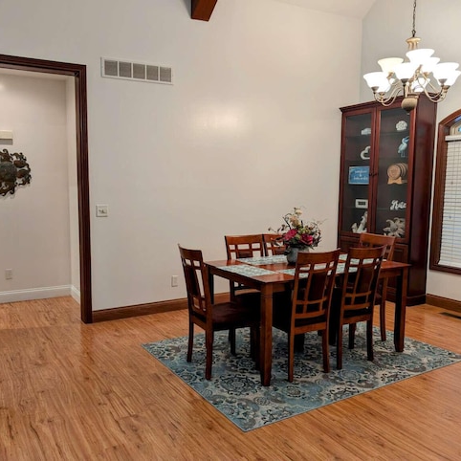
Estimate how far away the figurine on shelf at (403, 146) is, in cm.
519.1
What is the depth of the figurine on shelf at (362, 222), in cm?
576.2
